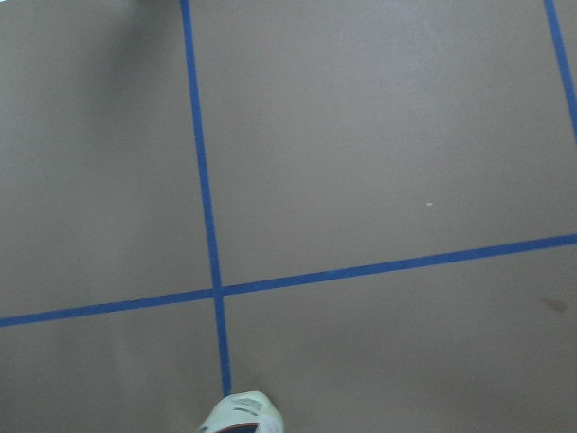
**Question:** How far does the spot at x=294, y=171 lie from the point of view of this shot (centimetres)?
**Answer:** 48.1 cm

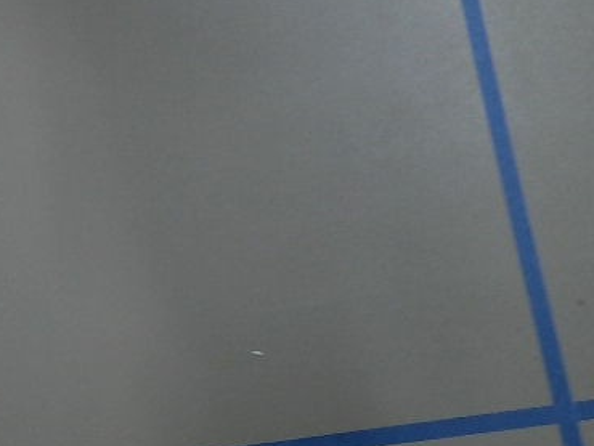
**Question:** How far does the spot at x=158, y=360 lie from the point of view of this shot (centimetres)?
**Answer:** 44.3 cm

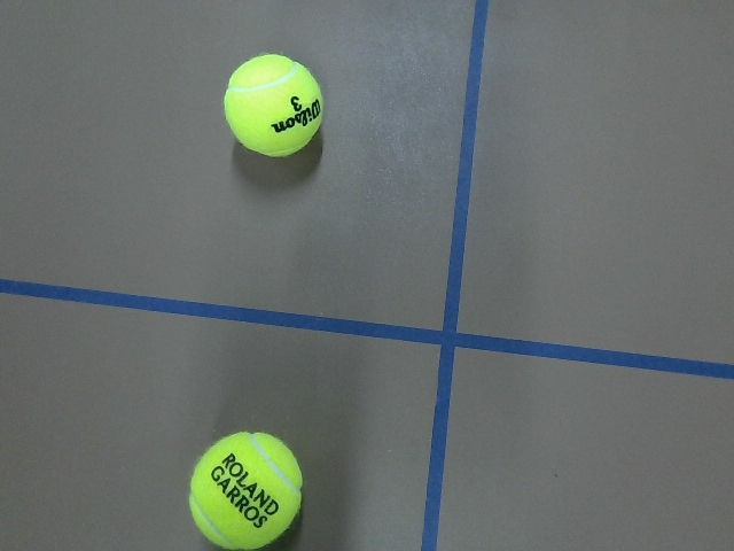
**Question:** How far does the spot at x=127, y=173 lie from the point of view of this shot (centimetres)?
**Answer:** 41.1 cm

